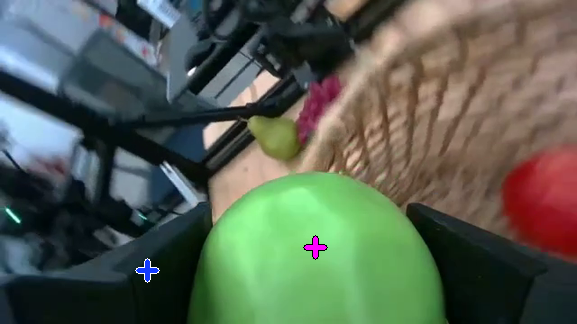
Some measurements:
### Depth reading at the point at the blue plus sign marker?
6.3 cm

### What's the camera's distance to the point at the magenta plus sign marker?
7.0 cm

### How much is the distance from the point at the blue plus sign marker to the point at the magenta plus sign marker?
3.8 cm

